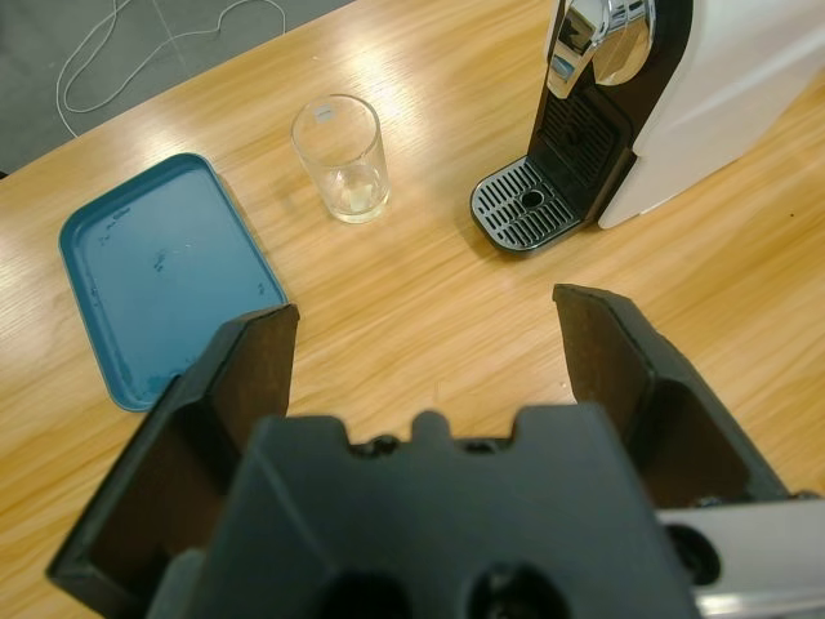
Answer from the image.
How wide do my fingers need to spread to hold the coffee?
Around 6.5 centimeters across.
